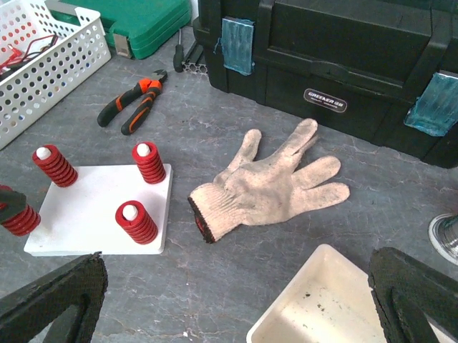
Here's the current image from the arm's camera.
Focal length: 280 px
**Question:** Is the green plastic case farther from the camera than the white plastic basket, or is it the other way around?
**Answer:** the green plastic case

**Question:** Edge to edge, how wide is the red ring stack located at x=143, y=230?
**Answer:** approx. 28 millimeters

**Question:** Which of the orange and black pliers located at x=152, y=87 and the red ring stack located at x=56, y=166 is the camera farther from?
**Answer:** the orange and black pliers

